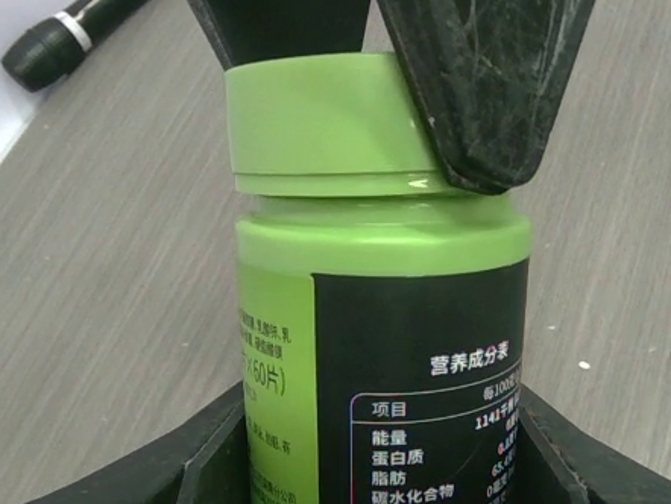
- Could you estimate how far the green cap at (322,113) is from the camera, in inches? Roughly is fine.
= 3
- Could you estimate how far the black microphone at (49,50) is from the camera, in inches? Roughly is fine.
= 22
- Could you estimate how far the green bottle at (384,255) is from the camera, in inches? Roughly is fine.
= 3
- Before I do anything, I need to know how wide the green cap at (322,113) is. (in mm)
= 18
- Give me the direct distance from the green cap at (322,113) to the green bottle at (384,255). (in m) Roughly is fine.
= 0.02
